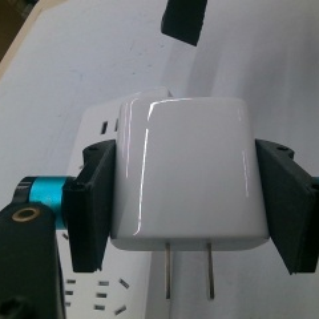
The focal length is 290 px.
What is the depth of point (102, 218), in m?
0.072
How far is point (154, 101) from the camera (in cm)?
9.2
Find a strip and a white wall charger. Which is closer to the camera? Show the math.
Strip: at (97, 293), depth ≈ 16.8 cm
White wall charger: at (186, 176), depth ≈ 7.9 cm
Comparison: 7.9 < 16.8
Closer: white wall charger
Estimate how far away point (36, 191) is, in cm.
7.1
